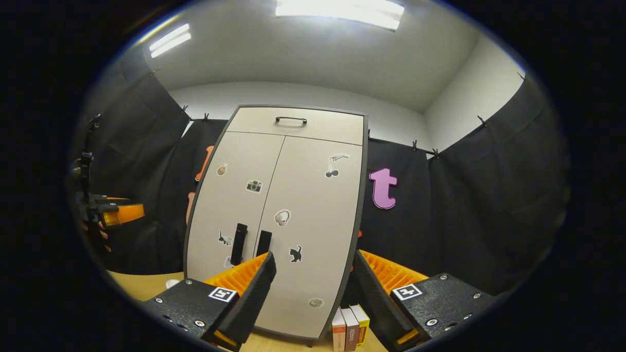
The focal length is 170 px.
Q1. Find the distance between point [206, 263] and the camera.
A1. 372 mm

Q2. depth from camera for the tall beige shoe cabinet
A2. 448 mm

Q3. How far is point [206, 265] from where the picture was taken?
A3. 370 mm

